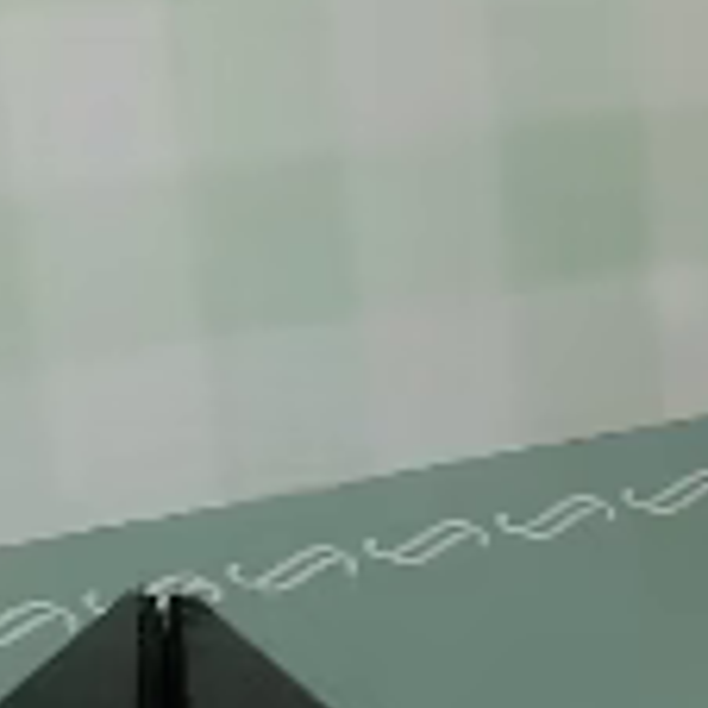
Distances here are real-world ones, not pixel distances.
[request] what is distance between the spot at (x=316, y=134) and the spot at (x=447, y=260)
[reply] I get 4.5 cm.
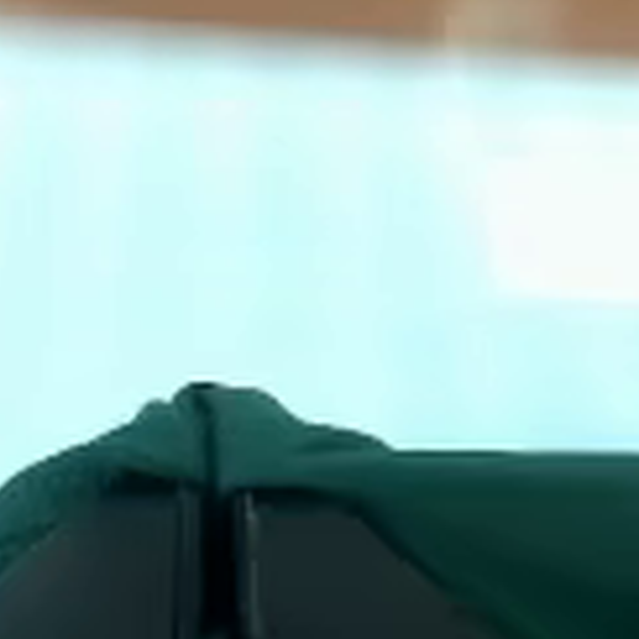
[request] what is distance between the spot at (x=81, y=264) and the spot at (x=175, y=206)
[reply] I get 7.4 cm.
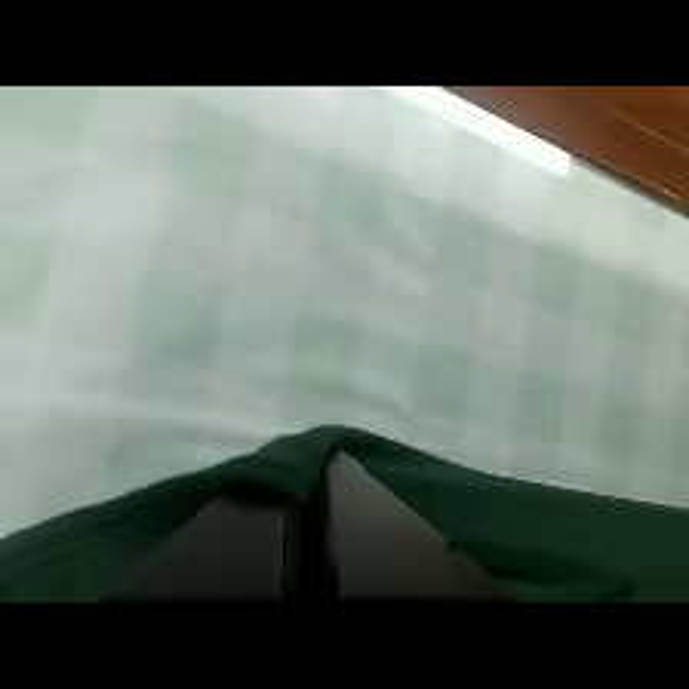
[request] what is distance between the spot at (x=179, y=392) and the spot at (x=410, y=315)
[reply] I get 13.7 cm.
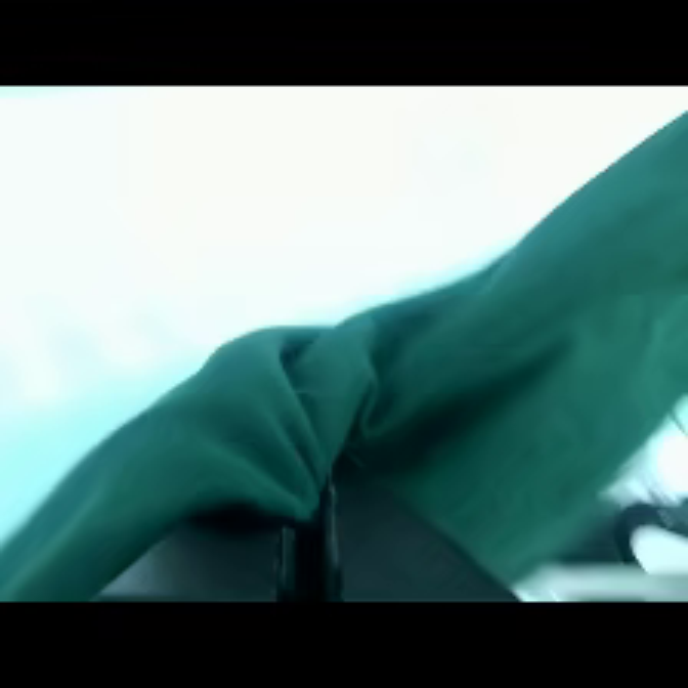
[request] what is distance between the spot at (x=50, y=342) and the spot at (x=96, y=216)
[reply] I get 14.7 cm.
